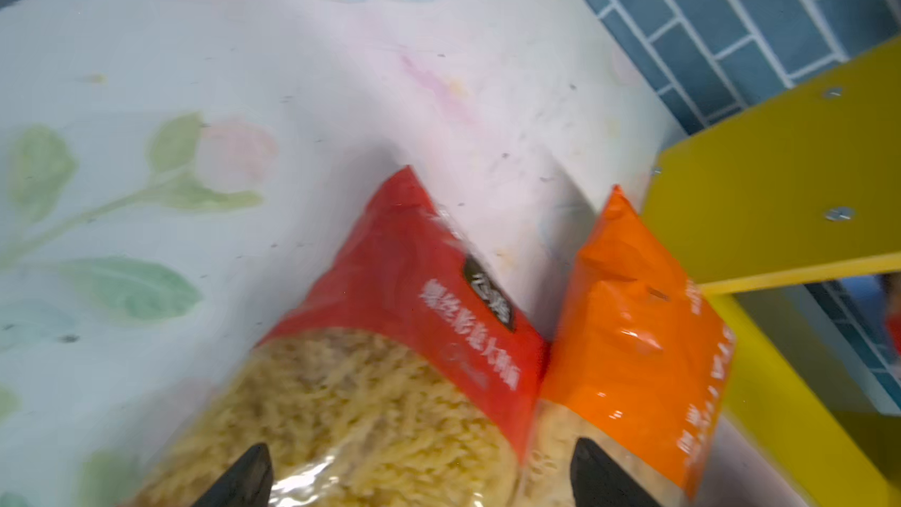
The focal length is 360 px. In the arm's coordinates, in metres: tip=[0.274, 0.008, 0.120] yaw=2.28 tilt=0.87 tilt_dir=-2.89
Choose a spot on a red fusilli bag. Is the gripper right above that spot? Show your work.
Red fusilli bag: at (392, 398)
Where the gripper would land: (342, 422)
Offset right in the image: about 0.021 m
Offset up in the image: about 0.008 m
Image right, in the arm's axes = (cos(yaw), sin(yaw)) = (cos(2.28), sin(2.28)) = (-0.651, 0.759)
Image up, in the arm's axes = (-sin(yaw), cos(yaw)) = (-0.759, -0.651)
Move = offset right * image right + offset up * image up = 0.021 * (-0.651, 0.759) + 0.008 * (-0.759, -0.651) = (-0.020, 0.011) m
Target = tip + move = (0.274, 0.008) + (-0.020, 0.011) = (0.254, 0.019) m
Distance to move = sqrt((-0.020)^2 + 0.011^2) = 0.023 m
Lined up (within 0.02 m)? 0.023 >= 0.02, so no
